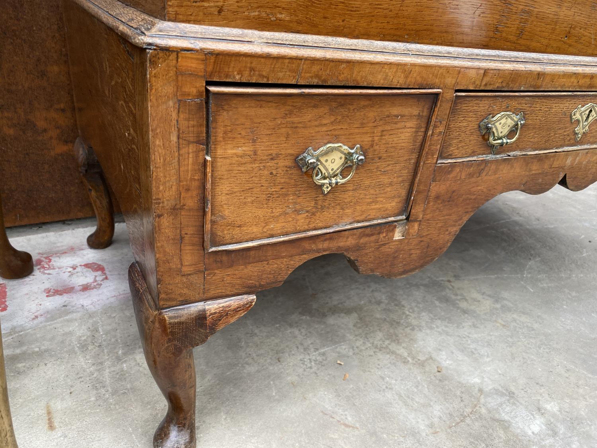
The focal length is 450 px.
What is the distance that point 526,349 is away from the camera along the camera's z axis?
1.33 m

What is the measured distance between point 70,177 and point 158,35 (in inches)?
47.2

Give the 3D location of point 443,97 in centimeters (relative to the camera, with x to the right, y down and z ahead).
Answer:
(27, -23, 84)

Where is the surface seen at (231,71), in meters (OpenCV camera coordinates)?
(-0.09, -0.21, 0.62)

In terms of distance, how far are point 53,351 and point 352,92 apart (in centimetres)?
99

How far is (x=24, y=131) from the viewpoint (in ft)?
4.77

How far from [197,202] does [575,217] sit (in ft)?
7.03

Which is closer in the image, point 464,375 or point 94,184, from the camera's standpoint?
point 464,375

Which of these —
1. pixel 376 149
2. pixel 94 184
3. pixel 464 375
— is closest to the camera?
pixel 376 149

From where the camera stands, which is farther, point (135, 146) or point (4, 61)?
point (4, 61)

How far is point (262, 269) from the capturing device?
0.83 meters

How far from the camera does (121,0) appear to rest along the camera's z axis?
0.77 meters

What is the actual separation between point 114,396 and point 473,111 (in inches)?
39.8

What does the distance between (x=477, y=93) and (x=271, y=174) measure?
45 cm

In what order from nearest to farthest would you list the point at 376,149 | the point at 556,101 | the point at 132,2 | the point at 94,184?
the point at 132,2
the point at 376,149
the point at 556,101
the point at 94,184

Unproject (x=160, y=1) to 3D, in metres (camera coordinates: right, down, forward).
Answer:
(-0.18, -0.29, 0.59)

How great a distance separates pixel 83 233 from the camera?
65.5 inches

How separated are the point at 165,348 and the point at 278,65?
509 mm

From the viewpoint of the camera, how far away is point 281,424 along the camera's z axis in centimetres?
102

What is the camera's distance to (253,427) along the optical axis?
1.01 metres

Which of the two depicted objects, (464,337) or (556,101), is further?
(464,337)

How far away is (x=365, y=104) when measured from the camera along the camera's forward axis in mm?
766

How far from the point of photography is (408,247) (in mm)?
1006
